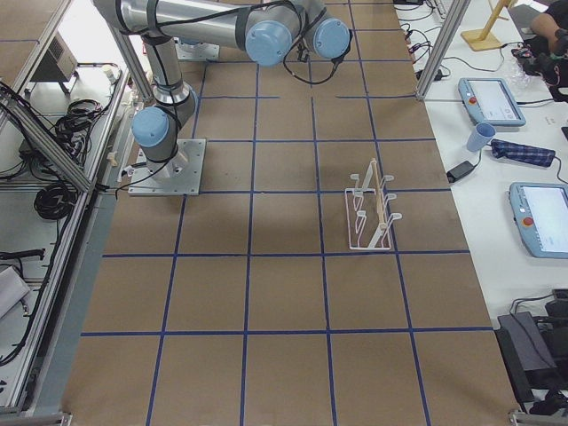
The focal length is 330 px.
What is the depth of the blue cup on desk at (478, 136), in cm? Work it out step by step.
Edges: (468, 146), (489, 125)
True size: about 11.3 cm
Apparent size = sqrt((489 - 468)^2 + (146 - 125)^2) = 30 px
Distance from the camera = focal length * true size / apparent size = 330 * 11.3 / 30 = 124.3 cm
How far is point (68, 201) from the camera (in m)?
1.88
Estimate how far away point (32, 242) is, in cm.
179.7
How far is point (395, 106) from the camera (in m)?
1.39
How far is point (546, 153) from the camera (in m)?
1.31
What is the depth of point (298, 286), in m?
1.01
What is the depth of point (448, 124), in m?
1.44
